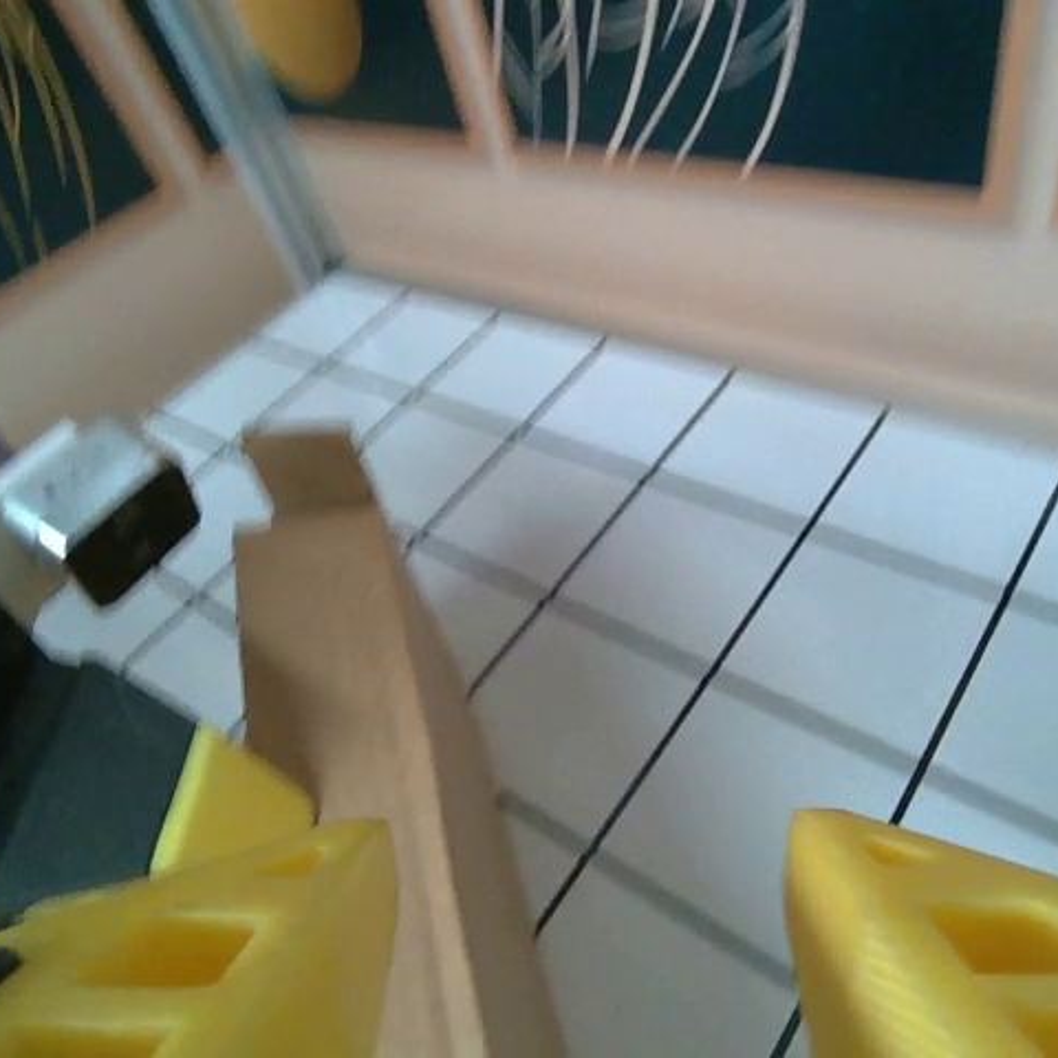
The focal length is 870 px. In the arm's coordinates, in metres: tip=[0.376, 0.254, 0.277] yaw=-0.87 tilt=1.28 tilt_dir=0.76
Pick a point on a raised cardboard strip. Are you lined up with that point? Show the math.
Raised cardboard strip: pixel (340, 638)
Where the gripper would land if lowered straight down: below the picture
Error right in the picture ≈ -0.093 m
Error up in the picture ≈ 0.124 m
Picture right, in the arm's axes = (cos(yaw), sin(yaw)) = (cos(-0.87), sin(-0.87)) = (0.645, -0.764)
Picture up, in the arm's axes = (-sin(yaw), cos(yaw)) = (0.764, 0.645)
Move = error right × picture right + error up × picture up = -0.093 × (0.645, -0.764) + 0.124 × (0.764, 0.645) = (0.035, 0.151) m
Goal = tip + move = (0.376, 0.254) + (0.035, 0.151) = (0.411, 0.405) m
Length of the move = √(0.035² + 0.151²) = 0.155 m
Lined up (within 0.02 m)? 0.155 ≥ 0.02, so no
